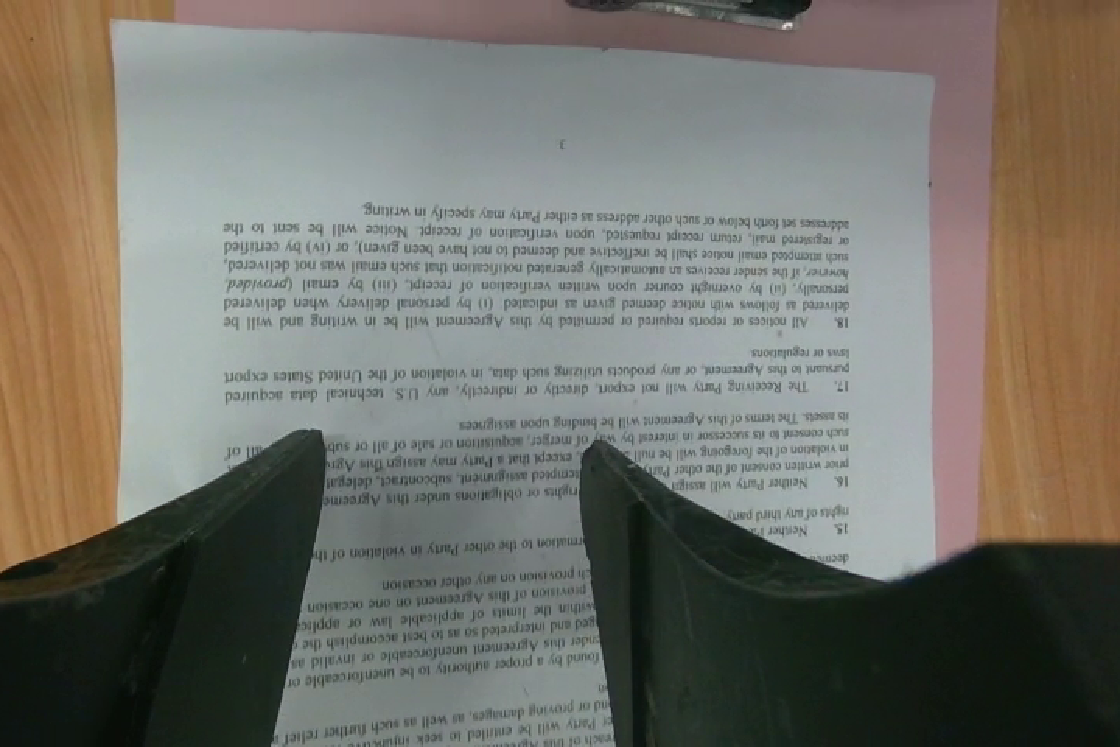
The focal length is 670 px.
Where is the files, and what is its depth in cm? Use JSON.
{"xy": [523, 203], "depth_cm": 16.8}
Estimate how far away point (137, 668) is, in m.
0.070
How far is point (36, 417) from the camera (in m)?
0.152
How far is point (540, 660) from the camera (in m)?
0.168
